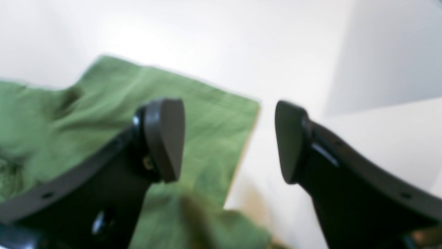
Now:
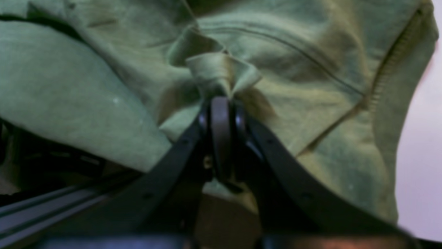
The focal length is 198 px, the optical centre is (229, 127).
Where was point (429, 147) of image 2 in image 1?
out of view
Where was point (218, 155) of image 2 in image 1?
moved
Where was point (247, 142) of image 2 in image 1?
on the gripper
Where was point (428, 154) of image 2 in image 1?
out of view
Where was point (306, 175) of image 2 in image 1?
on the gripper
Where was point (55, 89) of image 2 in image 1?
out of view
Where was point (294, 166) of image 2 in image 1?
on the gripper
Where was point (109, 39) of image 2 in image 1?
out of view
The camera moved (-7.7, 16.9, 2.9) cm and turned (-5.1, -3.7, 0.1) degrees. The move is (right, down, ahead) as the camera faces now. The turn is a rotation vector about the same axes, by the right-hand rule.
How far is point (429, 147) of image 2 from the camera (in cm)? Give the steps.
Match in image 1: out of view, so can't triangulate
Depth by eye ≈ 14.0 cm
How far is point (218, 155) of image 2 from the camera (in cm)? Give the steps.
Match in image 1: it moved, so can't triangulate
Depth by eye ≈ 9.2 cm
